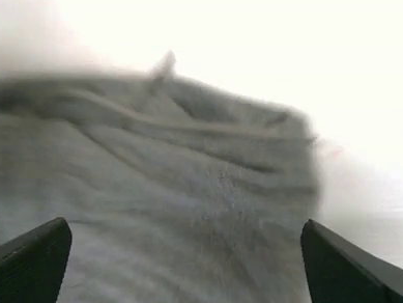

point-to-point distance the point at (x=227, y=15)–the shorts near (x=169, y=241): 0.145 m
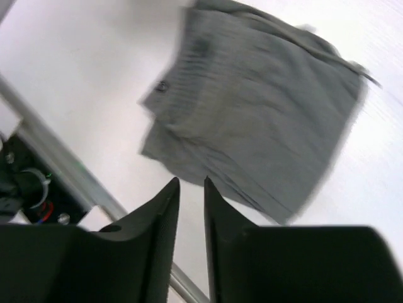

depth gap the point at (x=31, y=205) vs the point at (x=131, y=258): 0.345 m
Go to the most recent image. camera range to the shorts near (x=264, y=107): 0.330 m
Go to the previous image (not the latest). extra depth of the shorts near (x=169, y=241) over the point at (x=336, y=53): 0.044 m
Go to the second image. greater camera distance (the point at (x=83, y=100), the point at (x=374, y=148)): the point at (x=83, y=100)
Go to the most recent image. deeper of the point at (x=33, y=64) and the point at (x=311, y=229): the point at (x=33, y=64)
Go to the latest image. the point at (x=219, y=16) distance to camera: 0.335 m
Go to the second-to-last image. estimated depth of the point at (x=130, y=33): 0.256 m
